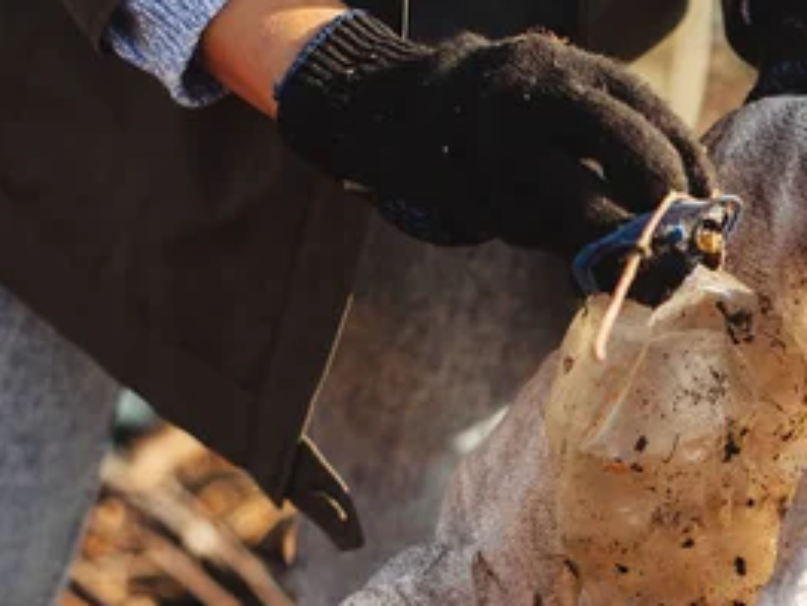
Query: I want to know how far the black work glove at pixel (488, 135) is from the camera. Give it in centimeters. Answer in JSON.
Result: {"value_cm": 111.6}
